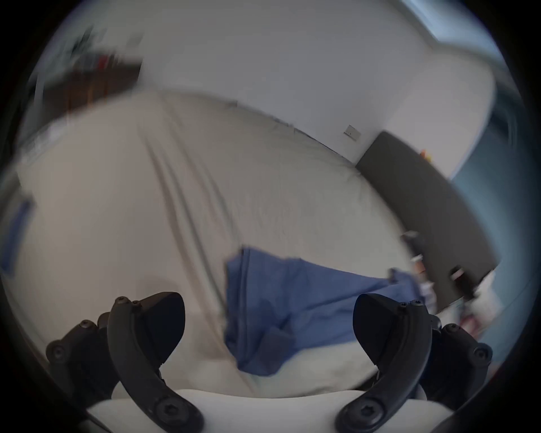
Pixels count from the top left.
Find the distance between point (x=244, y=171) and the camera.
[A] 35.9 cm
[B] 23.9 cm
[A] 35.9 cm

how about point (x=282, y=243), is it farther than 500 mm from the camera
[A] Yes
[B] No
[B] No

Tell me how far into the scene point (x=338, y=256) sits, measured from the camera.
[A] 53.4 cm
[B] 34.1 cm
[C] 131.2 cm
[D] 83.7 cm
[B] 34.1 cm

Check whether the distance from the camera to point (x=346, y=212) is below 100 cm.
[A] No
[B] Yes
[B] Yes

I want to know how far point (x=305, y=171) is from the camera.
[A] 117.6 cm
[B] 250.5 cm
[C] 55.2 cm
[C] 55.2 cm

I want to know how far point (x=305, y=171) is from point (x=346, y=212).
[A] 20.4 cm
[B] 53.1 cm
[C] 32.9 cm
[A] 20.4 cm

